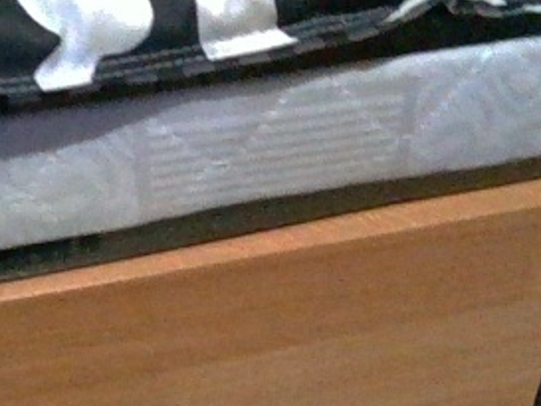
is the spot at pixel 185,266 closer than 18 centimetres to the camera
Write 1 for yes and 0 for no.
0

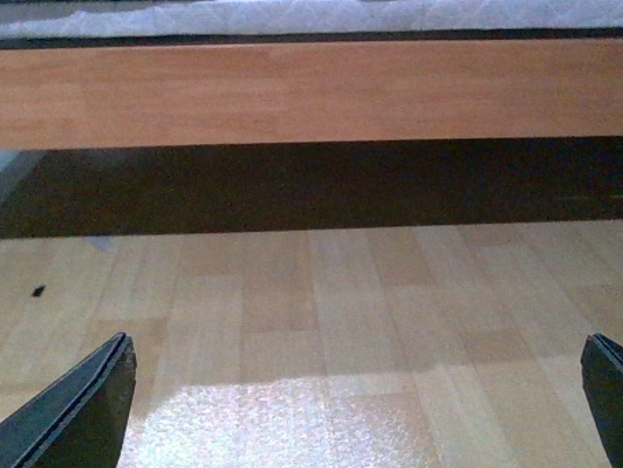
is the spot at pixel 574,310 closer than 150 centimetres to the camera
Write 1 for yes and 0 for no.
1

